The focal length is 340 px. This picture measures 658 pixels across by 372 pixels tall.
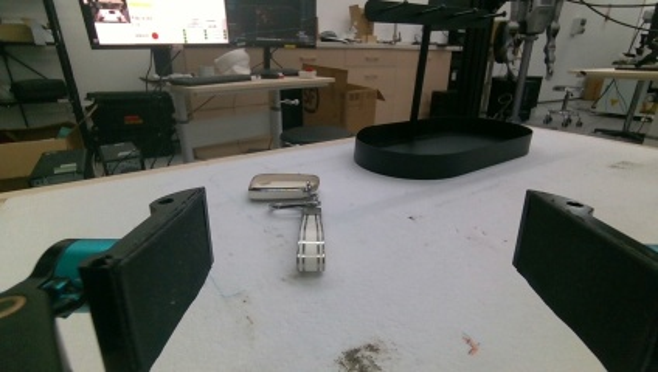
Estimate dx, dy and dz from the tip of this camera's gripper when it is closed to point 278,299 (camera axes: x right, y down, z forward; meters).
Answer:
(-0.039, 0.059, 0.084)

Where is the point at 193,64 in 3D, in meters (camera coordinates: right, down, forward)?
(-0.785, -0.704, 1.935)

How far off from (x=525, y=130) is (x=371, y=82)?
248.7cm

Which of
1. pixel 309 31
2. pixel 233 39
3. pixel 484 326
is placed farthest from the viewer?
pixel 309 31

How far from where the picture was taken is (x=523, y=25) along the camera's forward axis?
122.80 inches

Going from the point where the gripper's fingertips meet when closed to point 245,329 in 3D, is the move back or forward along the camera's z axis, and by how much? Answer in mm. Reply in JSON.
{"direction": "forward", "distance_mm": 63}

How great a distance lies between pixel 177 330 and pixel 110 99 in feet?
8.136

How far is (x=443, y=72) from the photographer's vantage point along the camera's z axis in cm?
313.9

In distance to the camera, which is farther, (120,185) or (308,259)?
(120,185)

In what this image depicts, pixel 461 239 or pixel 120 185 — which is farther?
pixel 120 185

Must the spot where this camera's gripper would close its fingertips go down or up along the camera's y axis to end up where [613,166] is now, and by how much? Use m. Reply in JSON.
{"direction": "up", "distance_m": 0.033}

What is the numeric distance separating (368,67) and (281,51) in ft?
2.639

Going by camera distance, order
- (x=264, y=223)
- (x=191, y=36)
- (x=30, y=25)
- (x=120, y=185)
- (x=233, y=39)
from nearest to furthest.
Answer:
(x=264, y=223) → (x=120, y=185) → (x=191, y=36) → (x=233, y=39) → (x=30, y=25)

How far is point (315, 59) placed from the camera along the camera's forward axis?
99.27 inches

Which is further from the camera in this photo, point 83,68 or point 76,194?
point 83,68

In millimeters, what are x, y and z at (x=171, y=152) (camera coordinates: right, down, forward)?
(-1104, -234, 2349)

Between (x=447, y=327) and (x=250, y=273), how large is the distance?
12.3 cm

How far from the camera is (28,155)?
1800mm

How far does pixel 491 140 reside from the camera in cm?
55.2

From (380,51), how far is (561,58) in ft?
7.401

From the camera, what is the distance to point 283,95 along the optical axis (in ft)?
7.988

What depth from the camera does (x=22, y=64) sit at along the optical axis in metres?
2.325

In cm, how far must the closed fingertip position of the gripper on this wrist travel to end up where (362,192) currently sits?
23.6

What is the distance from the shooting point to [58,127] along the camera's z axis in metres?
2.144

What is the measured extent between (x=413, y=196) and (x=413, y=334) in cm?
18.4

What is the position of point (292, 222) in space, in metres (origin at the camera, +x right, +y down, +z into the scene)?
(-0.031, 0.031, 0.287)

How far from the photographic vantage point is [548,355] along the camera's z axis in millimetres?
162
